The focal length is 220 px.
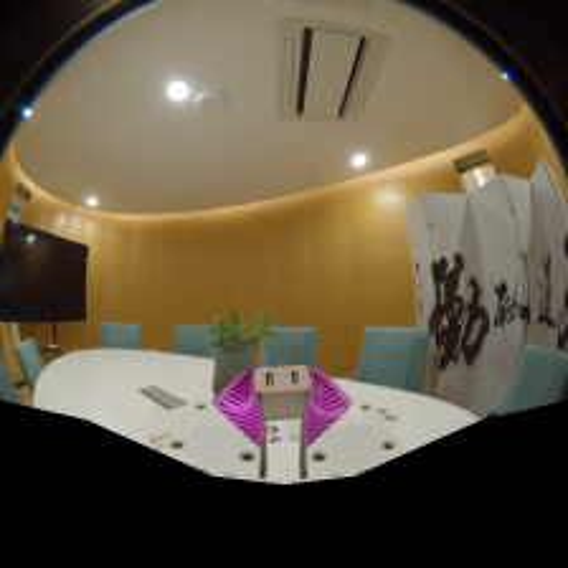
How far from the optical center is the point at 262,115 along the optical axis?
1.392 meters

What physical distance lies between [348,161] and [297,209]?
1115 mm

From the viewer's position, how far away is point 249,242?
3.284 metres

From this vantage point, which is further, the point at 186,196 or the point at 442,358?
the point at 186,196

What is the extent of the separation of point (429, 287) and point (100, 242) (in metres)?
4.293

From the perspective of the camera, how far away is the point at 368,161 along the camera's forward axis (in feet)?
6.697

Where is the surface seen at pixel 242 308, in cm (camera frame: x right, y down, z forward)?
(-62.3, 36.8, 323.7)

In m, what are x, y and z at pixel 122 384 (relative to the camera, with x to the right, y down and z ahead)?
(-0.829, 0.519, 0.812)

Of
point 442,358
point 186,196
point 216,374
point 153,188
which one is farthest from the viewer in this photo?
point 186,196

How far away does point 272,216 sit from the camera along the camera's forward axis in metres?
3.180

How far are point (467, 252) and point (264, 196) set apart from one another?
2.529 metres

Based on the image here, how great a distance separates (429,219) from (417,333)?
72.0 centimetres

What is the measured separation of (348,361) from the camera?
259.9 cm

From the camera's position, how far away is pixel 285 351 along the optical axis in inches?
67.20

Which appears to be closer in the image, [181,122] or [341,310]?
[181,122]

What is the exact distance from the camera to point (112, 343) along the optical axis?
1.552 m

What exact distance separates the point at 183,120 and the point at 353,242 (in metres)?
2.297

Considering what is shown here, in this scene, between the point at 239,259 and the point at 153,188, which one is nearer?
the point at 153,188

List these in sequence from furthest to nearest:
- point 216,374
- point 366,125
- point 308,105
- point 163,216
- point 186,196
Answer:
point 163,216, point 186,196, point 366,125, point 308,105, point 216,374

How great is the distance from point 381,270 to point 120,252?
3.818 m

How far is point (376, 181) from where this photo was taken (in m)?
2.416

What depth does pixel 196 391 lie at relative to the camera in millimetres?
910

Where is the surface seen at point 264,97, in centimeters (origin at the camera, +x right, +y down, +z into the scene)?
(-14.2, -136.7, 119.1)
